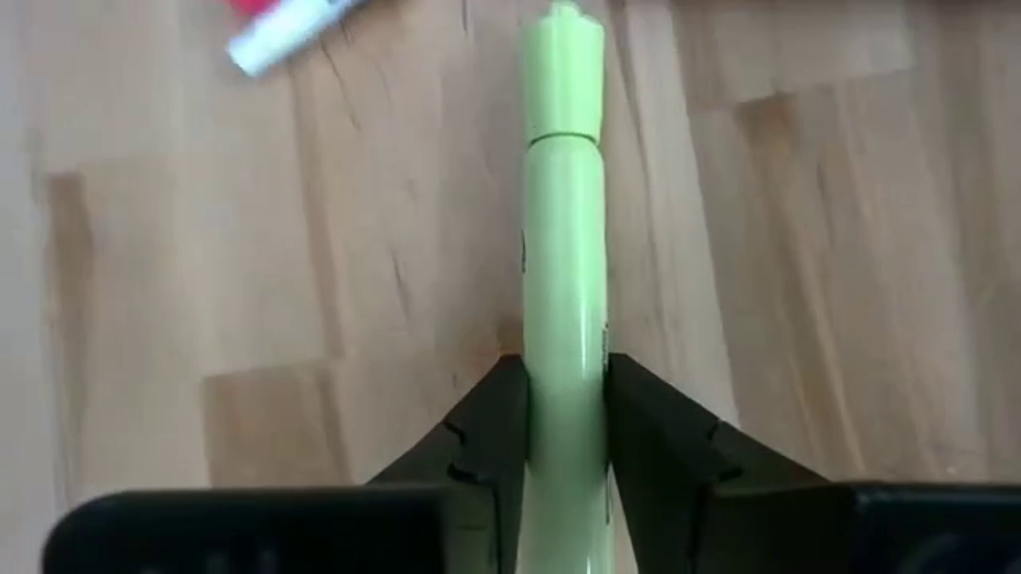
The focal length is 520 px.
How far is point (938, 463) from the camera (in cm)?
9.8
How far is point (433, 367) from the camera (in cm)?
12.0
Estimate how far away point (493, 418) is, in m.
0.076
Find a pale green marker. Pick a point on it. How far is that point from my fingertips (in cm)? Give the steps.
Where the fingertips would meet: pixel (570, 376), depth ≈ 10.9 cm
Pale green marker: pixel (568, 533), depth ≈ 9.1 cm
Forward = object depth - fingertip depth = 9.1 - 10.9 = -1.8 cm
Right of the fingertips ≈ -0.2 cm
Down from the fingertips ≈ 2.5 cm
Distance = sqrt(forward^2 + right^2 + down^2) = sqrt((-1.8)^2 + (-0.2)^2 + 2.5^2) = 3.1 cm
